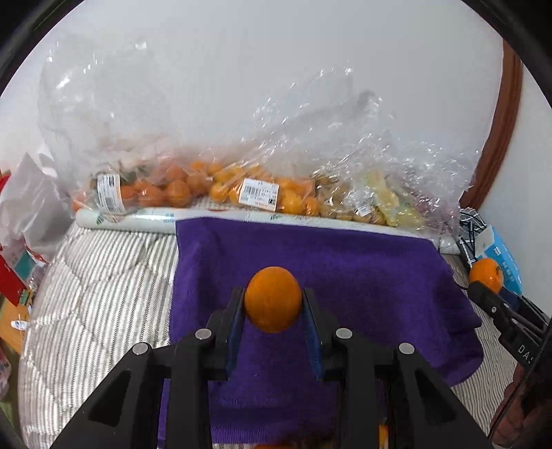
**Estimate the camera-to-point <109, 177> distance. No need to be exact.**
7 inches

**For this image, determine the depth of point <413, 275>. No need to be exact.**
10 inches

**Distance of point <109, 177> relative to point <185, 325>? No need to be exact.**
8 inches

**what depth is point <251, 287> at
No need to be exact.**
4 inches

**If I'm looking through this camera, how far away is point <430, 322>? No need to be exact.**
8 inches

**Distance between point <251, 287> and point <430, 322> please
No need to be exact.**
10 inches

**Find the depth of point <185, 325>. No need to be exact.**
6 inches

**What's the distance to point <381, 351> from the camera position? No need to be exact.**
3 inches

